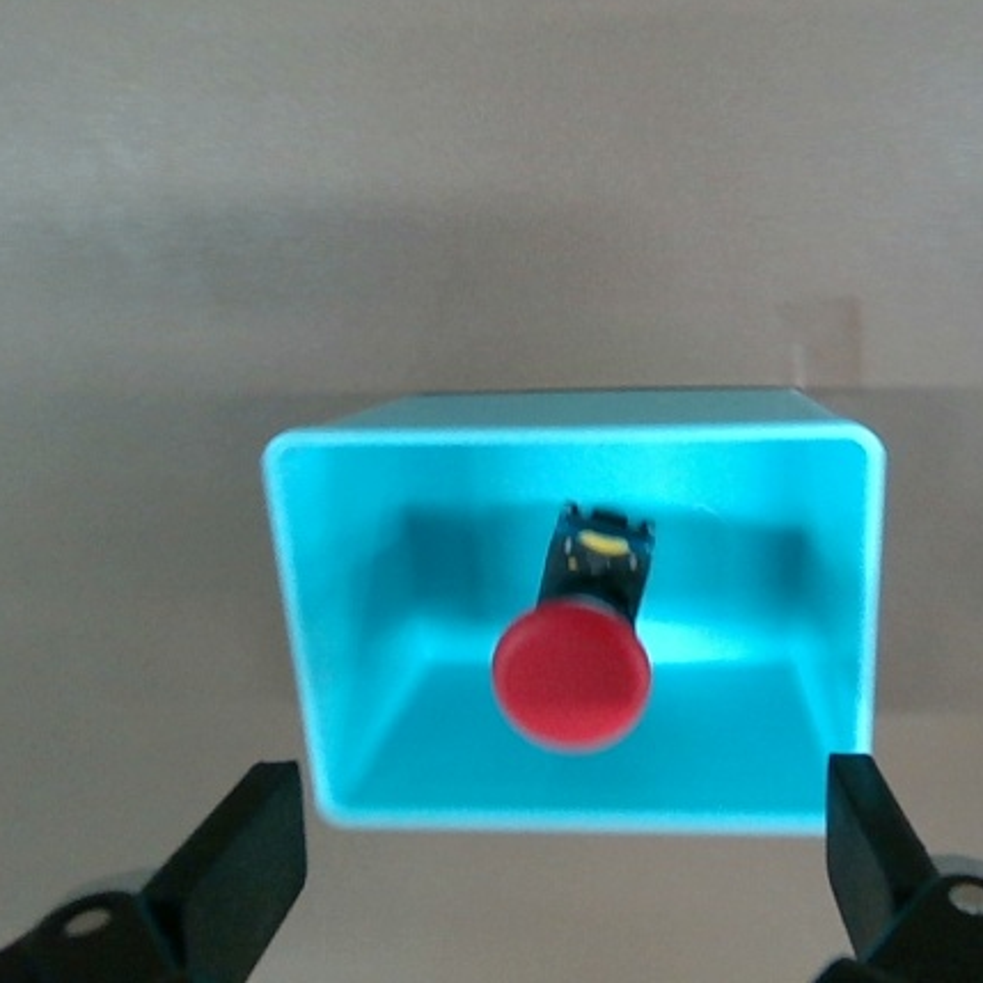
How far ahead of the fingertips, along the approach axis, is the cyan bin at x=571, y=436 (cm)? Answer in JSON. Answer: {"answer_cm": 4.6}
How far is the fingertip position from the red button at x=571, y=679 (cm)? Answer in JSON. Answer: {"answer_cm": 4.6}
